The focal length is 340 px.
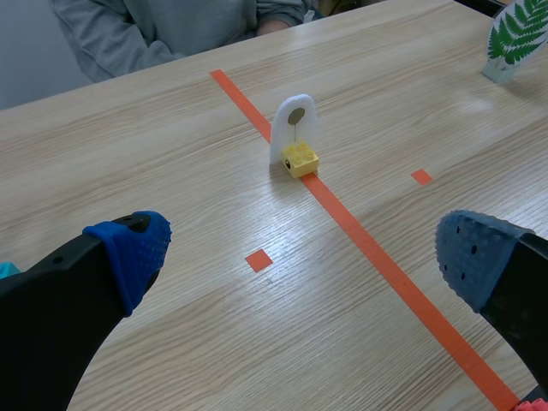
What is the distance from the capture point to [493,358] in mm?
274

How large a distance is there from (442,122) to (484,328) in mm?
281

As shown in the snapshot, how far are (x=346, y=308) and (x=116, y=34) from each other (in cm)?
68.8

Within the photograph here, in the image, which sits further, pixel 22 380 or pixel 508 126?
pixel 508 126

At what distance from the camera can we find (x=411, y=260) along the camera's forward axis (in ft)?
1.074

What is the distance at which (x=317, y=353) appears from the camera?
276mm

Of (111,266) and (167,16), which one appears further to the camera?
(167,16)

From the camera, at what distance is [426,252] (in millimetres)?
334

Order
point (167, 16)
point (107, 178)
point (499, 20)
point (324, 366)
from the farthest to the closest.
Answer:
point (167, 16), point (499, 20), point (107, 178), point (324, 366)

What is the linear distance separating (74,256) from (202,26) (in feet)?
2.490

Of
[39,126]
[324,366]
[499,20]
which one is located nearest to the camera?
[324,366]

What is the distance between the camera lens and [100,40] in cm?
65.4

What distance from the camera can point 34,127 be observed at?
1.463 ft

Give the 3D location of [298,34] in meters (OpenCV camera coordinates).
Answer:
(0.038, -0.317, 0.595)

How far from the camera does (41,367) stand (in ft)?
0.217

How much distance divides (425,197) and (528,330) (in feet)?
1.049

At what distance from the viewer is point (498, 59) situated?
497mm

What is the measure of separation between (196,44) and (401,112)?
488 millimetres

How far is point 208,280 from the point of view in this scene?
0.314 meters

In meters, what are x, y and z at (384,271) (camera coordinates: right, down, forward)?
(0.102, 0.057, 0.320)

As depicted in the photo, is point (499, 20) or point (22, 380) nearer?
point (22, 380)

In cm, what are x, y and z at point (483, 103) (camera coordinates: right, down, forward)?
(29.8, -15.8, 48.1)

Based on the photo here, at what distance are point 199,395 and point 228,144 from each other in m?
0.283
